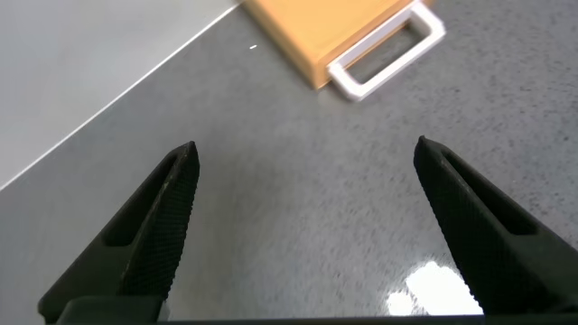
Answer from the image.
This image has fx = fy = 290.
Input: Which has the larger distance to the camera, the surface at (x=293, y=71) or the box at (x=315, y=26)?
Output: surface at (x=293, y=71)
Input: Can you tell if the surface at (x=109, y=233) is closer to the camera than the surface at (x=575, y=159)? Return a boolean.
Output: True
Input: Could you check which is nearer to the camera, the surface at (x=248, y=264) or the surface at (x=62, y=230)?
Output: surface at (x=248, y=264)
